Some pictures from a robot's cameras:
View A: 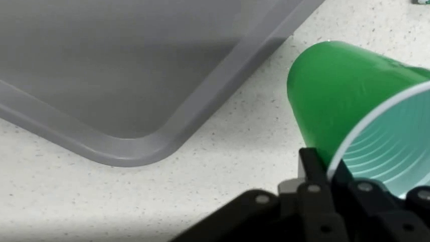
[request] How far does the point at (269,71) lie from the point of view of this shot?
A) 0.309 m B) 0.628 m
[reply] A
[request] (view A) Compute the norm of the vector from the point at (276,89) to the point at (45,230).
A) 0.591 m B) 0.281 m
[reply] B
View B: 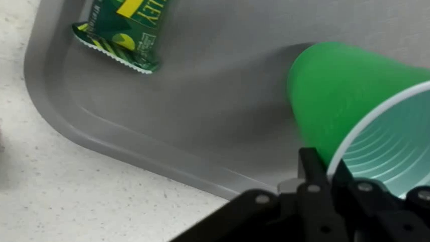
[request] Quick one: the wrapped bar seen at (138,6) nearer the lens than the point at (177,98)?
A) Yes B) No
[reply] A
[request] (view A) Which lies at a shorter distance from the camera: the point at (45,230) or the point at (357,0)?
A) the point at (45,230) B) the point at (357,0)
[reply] B
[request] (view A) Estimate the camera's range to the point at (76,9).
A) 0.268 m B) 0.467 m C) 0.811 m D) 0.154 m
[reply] A
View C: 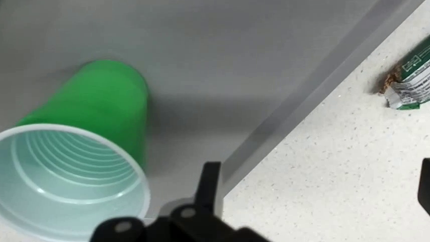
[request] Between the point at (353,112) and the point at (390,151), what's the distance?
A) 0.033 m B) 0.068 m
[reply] B
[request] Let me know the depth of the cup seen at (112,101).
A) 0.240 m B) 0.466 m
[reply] A
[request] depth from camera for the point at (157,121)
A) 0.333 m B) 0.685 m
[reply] A
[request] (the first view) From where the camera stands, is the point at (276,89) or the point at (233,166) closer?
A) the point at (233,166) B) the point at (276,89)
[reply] B
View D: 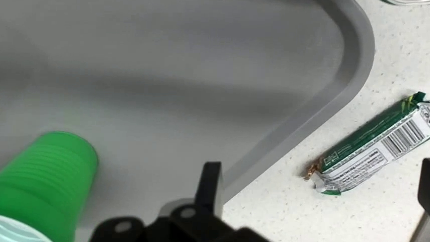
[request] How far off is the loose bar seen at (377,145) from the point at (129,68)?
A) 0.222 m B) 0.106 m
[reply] A
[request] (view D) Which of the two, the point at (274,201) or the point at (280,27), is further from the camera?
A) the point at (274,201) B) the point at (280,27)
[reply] A
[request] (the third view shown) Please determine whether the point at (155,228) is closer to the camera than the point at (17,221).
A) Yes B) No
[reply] A
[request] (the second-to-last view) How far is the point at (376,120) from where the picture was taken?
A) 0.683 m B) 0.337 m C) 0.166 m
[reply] B
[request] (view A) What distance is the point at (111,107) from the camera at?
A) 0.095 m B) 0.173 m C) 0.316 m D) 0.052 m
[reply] C
